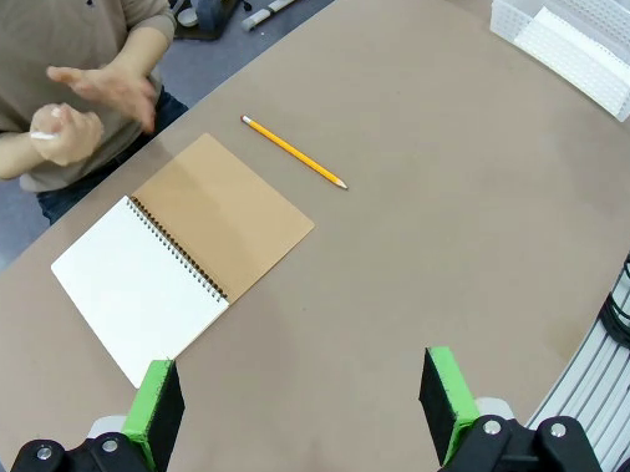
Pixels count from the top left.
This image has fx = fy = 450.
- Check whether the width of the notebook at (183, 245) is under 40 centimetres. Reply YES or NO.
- YES.
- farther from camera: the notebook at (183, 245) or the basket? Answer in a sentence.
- I think the basket.
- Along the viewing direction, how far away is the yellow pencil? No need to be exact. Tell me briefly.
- Around 60 centimetres.
